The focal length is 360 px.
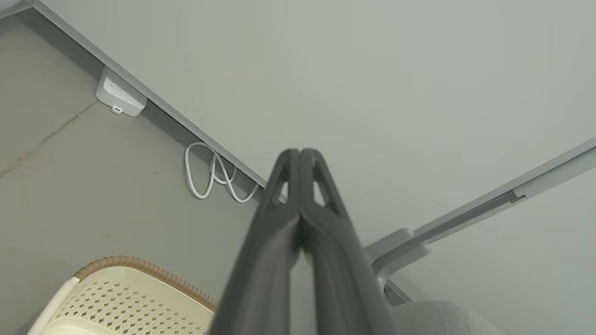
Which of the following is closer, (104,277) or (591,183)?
(104,277)

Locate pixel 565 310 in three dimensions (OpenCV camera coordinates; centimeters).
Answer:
(81.3, 43.6, 106.8)

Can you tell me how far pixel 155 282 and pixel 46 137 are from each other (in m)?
0.338

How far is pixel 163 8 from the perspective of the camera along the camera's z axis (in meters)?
0.609

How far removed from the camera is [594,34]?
572mm

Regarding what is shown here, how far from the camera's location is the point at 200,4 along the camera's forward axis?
60.0cm

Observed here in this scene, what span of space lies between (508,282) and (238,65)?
0.946 m

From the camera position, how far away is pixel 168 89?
0.712 meters

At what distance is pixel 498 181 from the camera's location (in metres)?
0.793

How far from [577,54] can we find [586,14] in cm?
7.4

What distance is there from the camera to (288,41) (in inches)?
24.76

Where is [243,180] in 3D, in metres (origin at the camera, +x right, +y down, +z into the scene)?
(-0.136, 0.032, 0.913)

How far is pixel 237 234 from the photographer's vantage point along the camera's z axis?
0.801 metres

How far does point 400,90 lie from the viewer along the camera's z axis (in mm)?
673

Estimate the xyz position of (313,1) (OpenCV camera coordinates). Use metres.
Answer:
(0.027, -0.284, 0.581)

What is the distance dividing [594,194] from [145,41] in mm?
1024

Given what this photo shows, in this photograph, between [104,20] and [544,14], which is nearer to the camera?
[544,14]

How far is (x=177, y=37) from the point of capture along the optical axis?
25.23 inches

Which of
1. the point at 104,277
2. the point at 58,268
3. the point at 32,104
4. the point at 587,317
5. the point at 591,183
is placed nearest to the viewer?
the point at 104,277

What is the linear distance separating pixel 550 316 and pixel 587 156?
2.050 ft

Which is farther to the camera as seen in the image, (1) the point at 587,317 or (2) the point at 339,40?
(1) the point at 587,317

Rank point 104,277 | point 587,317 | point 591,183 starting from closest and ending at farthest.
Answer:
point 104,277 < point 591,183 < point 587,317

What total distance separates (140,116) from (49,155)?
21.7cm
